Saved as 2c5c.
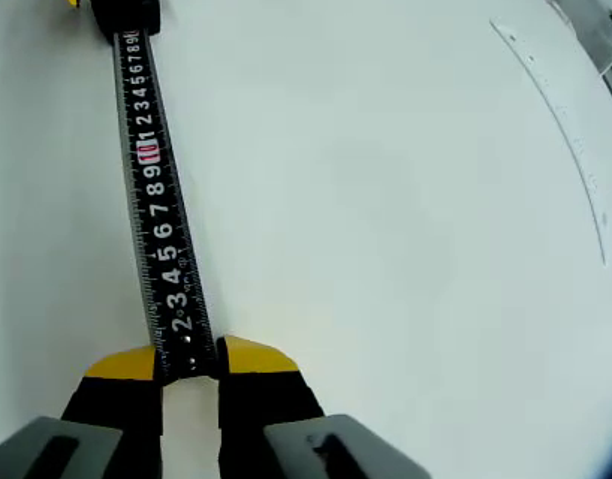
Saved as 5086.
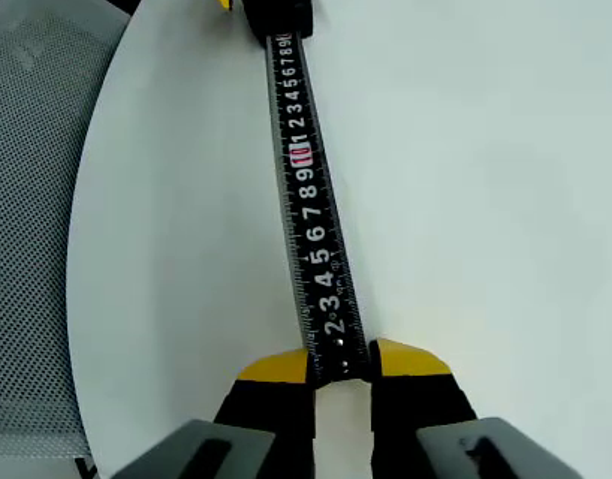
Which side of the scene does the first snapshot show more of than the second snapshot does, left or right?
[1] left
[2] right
[2]
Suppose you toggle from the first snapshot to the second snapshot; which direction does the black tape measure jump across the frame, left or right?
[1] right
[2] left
[1]
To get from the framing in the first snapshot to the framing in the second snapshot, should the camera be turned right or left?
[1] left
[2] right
[1]
